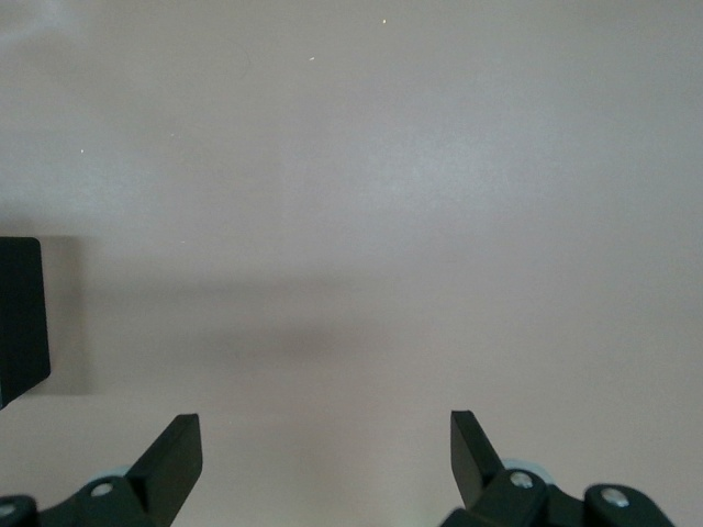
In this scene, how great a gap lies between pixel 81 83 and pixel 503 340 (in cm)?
73.6

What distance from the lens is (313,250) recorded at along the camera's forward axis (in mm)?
638

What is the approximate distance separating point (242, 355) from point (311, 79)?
1.397ft

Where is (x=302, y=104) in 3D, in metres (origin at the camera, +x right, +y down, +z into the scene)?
(-0.075, -0.232, 0.613)

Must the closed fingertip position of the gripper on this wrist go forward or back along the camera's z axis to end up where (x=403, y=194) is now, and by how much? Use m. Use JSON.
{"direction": "forward", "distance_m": 0.458}

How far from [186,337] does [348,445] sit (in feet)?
1.008

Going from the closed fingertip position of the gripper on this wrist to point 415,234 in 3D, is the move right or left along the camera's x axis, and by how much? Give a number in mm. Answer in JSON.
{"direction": "right", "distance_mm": 101}

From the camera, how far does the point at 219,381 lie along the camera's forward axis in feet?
2.194

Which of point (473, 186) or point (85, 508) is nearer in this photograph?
point (85, 508)

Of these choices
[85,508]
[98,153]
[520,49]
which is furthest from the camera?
[98,153]

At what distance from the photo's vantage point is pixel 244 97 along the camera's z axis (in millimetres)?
615

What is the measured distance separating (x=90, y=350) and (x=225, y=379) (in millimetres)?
222

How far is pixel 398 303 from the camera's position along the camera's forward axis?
642 millimetres

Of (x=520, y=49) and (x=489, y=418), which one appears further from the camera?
(x=489, y=418)

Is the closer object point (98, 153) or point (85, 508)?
point (85, 508)

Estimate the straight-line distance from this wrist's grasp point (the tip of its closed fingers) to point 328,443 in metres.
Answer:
0.557

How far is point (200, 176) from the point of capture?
0.631m

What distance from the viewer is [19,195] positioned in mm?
646

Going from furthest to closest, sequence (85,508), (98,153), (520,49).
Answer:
(98,153) → (520,49) → (85,508)

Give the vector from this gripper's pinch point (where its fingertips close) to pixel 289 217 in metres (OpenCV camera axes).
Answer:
(-0.086, -0.130, 0.469)

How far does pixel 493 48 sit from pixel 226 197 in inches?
17.23

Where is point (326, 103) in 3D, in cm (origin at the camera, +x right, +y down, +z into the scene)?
(-4.0, -23.3, 61.1)

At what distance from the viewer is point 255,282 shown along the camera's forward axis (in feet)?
2.123

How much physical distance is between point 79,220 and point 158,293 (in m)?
0.164

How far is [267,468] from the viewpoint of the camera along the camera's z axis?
2.241ft

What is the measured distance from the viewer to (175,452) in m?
0.129

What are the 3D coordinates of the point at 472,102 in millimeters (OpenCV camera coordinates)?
(169, -232, 603)
